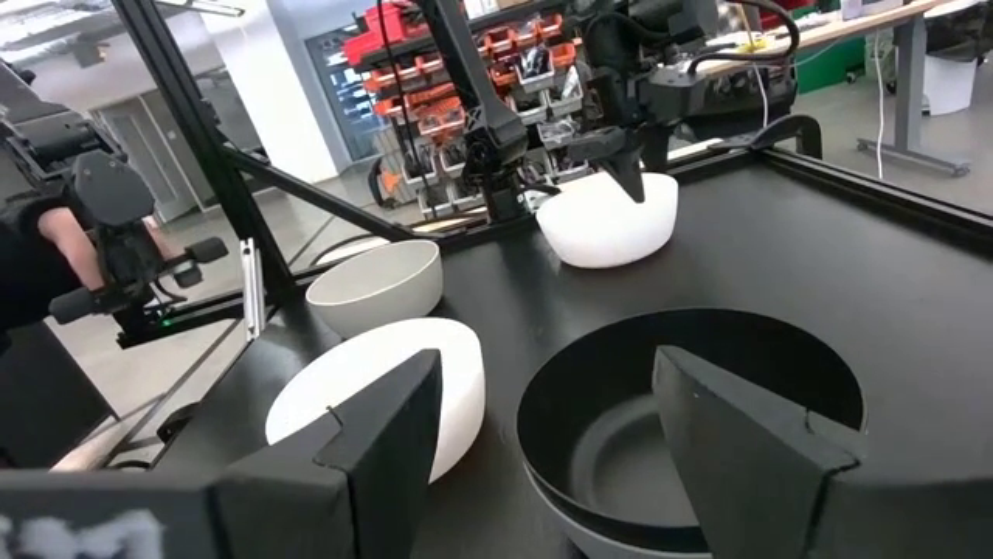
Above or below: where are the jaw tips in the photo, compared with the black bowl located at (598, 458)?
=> above
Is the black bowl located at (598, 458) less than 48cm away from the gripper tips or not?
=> yes
